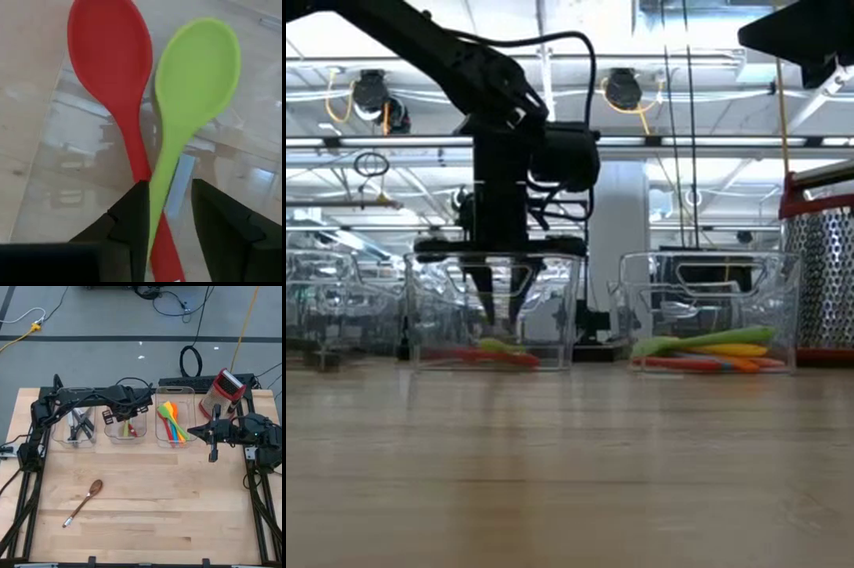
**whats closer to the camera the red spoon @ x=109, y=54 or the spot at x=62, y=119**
The red spoon @ x=109, y=54.

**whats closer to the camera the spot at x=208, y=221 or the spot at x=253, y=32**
The spot at x=208, y=221.

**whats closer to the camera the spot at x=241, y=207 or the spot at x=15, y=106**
The spot at x=241, y=207.

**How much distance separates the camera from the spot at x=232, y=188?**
6.0 inches.

